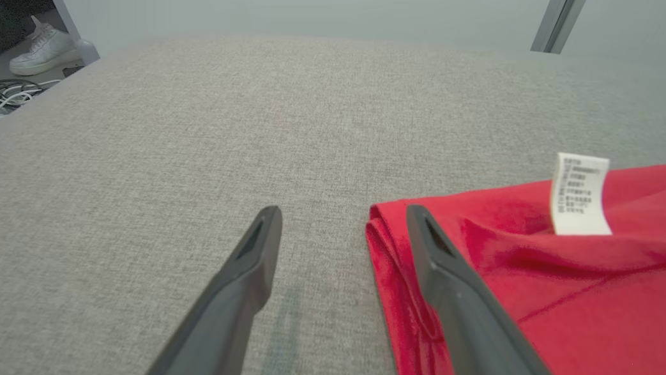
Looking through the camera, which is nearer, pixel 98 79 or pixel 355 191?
pixel 355 191

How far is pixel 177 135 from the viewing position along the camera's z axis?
215 mm

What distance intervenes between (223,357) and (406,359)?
73 mm

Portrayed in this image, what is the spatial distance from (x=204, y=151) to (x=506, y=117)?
0.683 ft

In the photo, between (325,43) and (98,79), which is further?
(325,43)

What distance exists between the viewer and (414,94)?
244mm

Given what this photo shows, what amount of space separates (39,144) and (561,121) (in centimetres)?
37.1

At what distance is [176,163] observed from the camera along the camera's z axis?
0.638ft

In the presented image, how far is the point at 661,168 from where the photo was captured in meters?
0.157

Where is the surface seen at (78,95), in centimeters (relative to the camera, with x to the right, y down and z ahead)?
(-22.1, -8.0, 27.6)

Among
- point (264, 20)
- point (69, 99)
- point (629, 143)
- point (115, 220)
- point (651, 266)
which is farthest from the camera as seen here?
point (264, 20)

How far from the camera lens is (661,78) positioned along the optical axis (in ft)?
0.875

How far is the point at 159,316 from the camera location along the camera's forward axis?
0.130 metres

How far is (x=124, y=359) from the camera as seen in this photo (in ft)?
0.393

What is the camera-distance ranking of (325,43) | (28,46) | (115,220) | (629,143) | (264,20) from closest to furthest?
(115,220)
(629,143)
(325,43)
(264,20)
(28,46)

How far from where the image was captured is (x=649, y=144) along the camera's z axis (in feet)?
0.625

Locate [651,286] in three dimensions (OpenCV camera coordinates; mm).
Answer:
(136, 42, 119)

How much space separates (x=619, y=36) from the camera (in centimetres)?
54.3

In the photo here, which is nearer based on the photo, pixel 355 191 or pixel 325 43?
pixel 355 191

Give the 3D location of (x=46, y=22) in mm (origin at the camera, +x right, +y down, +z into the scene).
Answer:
(-1020, -588, 1118)

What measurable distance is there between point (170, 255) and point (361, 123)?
139mm

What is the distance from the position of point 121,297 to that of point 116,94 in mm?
203

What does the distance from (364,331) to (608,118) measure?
239 millimetres
